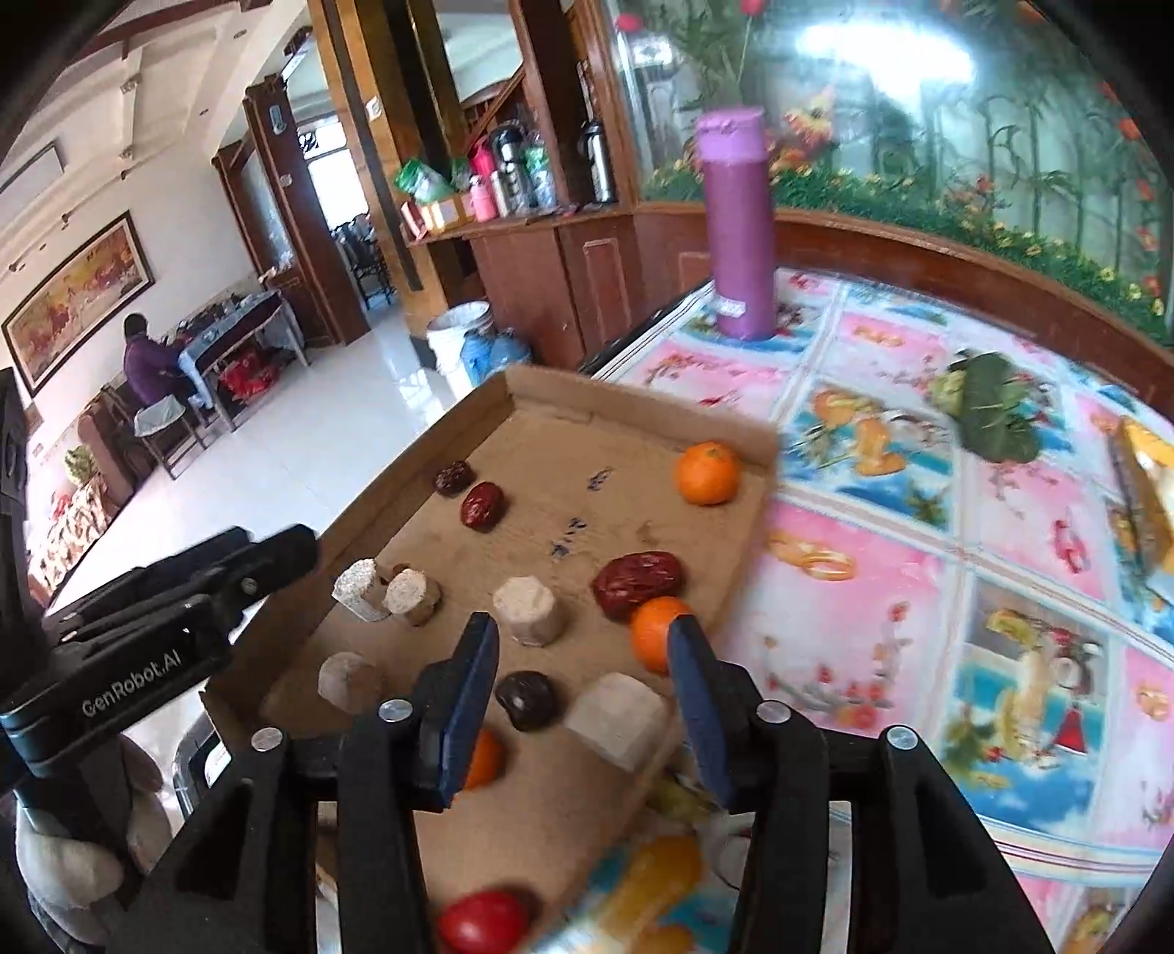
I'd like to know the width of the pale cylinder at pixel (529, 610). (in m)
0.024 m

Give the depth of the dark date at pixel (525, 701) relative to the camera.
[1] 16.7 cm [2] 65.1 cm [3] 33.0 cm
1

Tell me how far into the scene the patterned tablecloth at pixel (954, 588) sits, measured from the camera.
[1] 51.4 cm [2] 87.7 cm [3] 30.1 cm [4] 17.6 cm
4

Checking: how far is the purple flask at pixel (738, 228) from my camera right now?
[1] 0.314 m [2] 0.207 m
1

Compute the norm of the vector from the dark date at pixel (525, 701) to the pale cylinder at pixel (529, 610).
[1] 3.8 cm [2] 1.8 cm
1

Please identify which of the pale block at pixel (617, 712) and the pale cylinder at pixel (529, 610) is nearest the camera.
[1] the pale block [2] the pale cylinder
1

